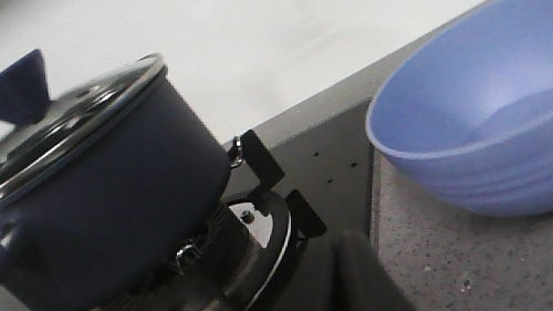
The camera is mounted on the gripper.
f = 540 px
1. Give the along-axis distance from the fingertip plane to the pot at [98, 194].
164 mm
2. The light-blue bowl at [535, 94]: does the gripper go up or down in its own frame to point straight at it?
down
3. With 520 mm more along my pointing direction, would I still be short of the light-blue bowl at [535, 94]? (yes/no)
no
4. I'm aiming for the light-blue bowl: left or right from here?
right
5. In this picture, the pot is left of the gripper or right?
left
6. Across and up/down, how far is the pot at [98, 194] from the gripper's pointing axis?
left by 128 mm and down by 65 mm
